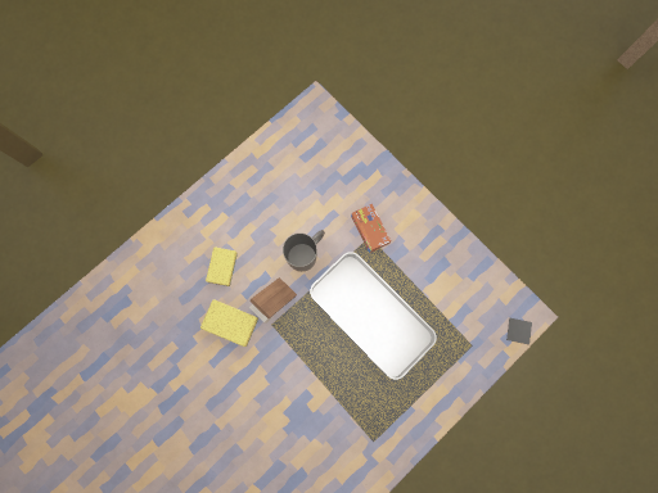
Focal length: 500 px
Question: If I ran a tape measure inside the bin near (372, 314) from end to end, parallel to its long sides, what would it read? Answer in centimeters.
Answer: 28.9

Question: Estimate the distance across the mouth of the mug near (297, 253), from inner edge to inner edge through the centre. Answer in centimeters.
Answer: 7.6

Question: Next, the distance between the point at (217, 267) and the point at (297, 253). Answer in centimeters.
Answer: 19.6

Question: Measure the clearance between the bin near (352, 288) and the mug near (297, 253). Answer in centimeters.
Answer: 3.4

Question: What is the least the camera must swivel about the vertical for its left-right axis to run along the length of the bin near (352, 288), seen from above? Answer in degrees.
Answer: 46

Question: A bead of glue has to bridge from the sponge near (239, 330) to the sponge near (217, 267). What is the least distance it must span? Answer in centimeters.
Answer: 4.0

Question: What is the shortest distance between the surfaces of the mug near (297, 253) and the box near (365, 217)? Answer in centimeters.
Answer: 8.4

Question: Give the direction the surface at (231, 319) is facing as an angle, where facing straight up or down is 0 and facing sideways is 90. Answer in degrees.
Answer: 0

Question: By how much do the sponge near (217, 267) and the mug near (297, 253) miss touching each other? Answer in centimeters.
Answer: 12.4

